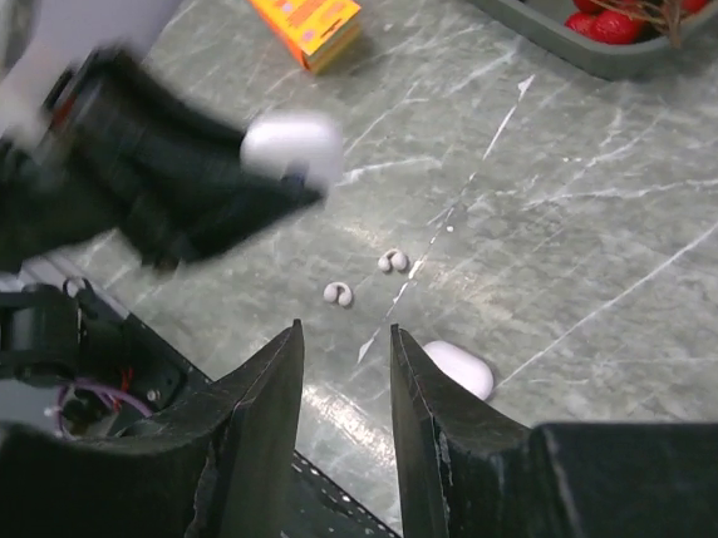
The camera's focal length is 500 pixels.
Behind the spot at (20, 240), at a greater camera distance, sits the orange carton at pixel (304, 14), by ten inches.
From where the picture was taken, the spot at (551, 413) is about sixteen inches away.
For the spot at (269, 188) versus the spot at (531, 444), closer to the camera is the spot at (531, 444).
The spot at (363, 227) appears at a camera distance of twenty inches.
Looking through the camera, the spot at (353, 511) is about seventeen inches away.
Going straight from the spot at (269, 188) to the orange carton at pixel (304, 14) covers thirteen inches.
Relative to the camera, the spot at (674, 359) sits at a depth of fifteen inches.
